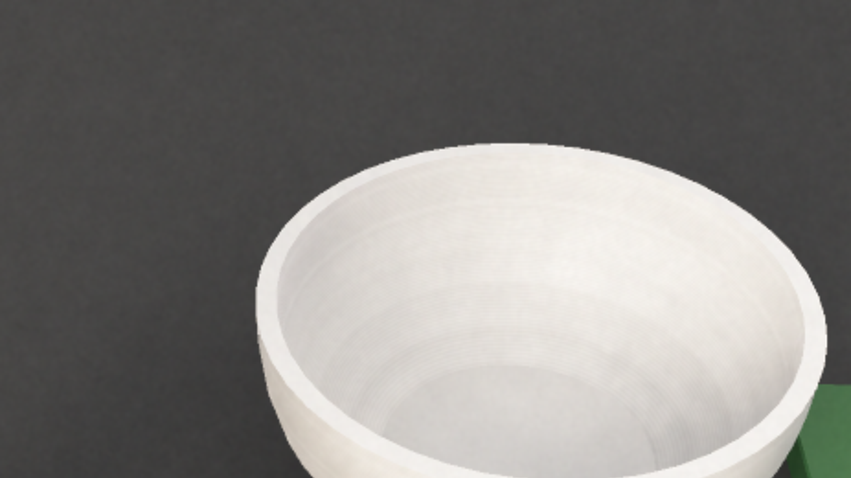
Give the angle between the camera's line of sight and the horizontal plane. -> Roughly 36°
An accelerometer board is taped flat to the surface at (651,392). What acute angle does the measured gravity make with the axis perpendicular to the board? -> Roughly 40°
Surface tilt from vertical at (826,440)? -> Roughly 90°
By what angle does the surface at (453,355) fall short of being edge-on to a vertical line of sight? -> Roughly 50°
